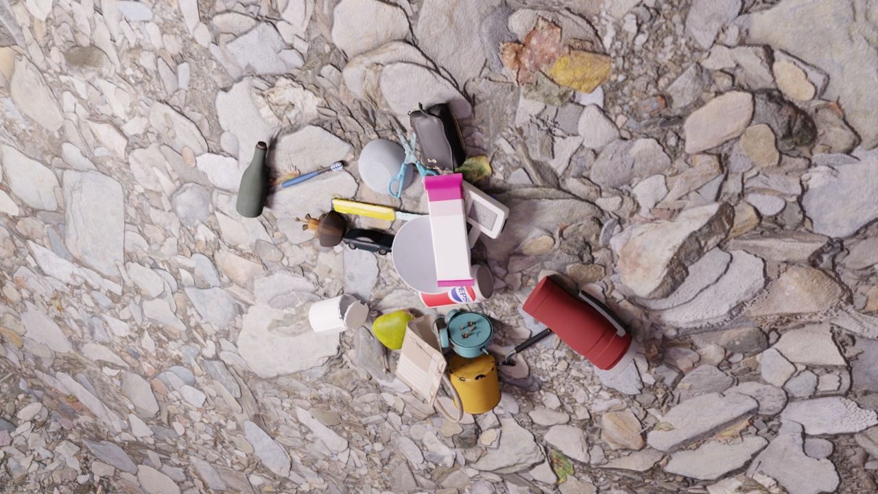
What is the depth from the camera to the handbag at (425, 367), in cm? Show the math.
Edge pixels: (418, 317), (452, 421)
Physical size parallel to the image plane: about 22.4 cm
Size in the image = sqrt((452 - 418)^2 + (421 - 317)^2) = 109 px
Focal length: about 630 px
Distance = focal length * physical size / size in the image = 630 * 22.4 / 109 = 129.5 cm
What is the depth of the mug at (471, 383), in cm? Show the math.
Edge pixels: (482, 354), (481, 413)
Physical size parallel to the image plane: about 12.3 cm
Size in the image = sqrt((482 - 481)^2 + (413 - 354)^2) = 59 px
Distance = focal length * physical size / size in the image = 630 * 12.3 / 59 = 131.3 cm
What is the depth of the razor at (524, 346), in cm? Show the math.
Edge pixels: (504, 365), (547, 328)
Physical size parallel to the image plane: about 11.4 cm
Size in the image = sqrt((547 - 504)^2 + (365 - 328)^2) = 57 px
Distance = focal length * physical size / size in the image = 630 * 11.4 / 57 = 126.0 cm
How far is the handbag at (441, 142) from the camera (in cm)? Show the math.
Edge pixels: (420, 102), (443, 171)
Physical size parallel to the image plane: about 12.1 cm
Size in the image = sqrt((443 - 420)^2 + (171 - 102)^2) = 73 px
Distance = focal length * physical size / size in the image = 630 * 12.1 / 73 = 104.4 cm
